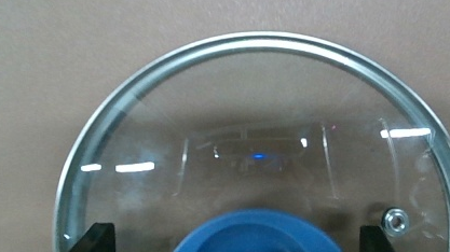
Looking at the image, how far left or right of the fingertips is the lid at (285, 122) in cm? right 1.9 cm
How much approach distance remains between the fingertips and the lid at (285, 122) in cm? 1.3 cm
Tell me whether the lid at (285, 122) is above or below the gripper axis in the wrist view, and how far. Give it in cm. up 4.2 cm
